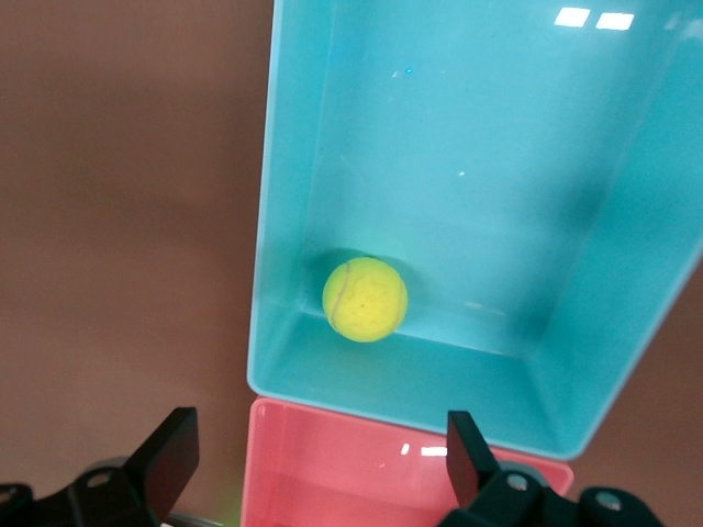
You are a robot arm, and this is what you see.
Q: Need depth of the ball near (x=366, y=300) from the camera. No need to be exact.
A: Roughly 31 centimeters.
Q: Need to align with the ball near (x=366, y=300): what's my horizontal and vertical correction? No need to be exact.
A: 2 centimeters to the right and 2 centimeters up to line up with the ball near (x=366, y=300).
